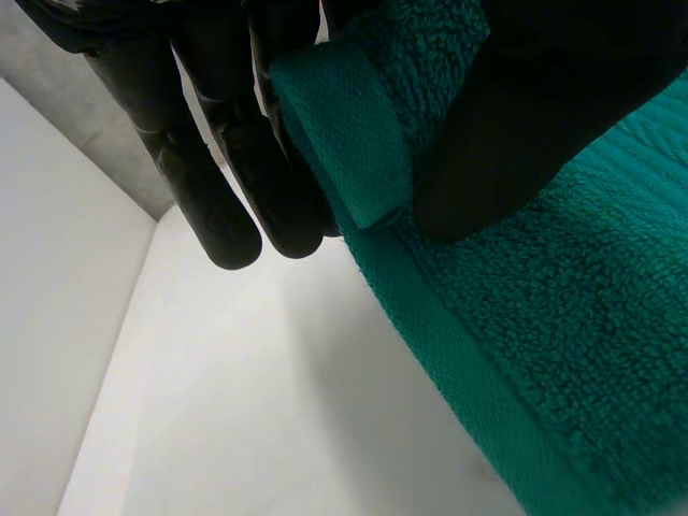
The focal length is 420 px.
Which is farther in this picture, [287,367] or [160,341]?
[160,341]

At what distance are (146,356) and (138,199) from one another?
14.59 inches

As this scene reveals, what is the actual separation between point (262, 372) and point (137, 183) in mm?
496

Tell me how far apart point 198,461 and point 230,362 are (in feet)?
0.209

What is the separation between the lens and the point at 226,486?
8.10 inches

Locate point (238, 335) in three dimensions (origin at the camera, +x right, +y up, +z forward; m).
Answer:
(-0.074, -0.052, 0.293)

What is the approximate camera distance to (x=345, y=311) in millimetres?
247

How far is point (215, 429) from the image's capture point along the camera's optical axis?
0.238 m

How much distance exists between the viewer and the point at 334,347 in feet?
0.756

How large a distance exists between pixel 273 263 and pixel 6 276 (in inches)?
8.87

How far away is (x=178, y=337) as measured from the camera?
34.0cm

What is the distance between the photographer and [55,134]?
1.772 ft

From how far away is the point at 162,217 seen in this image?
63.1 cm

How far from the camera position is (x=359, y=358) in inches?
8.45

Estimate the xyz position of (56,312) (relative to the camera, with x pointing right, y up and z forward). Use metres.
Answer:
(-0.254, -0.045, 0.369)

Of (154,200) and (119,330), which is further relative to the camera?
(154,200)

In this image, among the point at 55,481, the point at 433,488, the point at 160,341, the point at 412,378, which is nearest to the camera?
the point at 433,488

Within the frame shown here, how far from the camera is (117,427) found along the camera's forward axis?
0.300 meters

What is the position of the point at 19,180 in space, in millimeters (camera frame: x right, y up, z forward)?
(-335, 84, 431)

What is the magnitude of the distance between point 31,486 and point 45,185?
0.325 metres

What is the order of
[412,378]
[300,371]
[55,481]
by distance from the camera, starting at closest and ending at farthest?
[412,378], [300,371], [55,481]

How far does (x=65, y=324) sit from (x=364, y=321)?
294 mm

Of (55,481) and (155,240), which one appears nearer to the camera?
(55,481)
